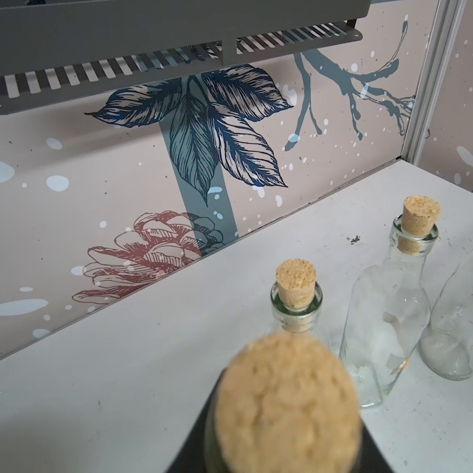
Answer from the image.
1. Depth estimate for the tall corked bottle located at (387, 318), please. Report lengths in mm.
221 millimeters
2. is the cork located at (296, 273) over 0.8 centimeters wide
Yes
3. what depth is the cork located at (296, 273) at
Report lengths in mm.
146 millimeters
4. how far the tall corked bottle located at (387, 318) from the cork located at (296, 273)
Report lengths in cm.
11.9 centimeters
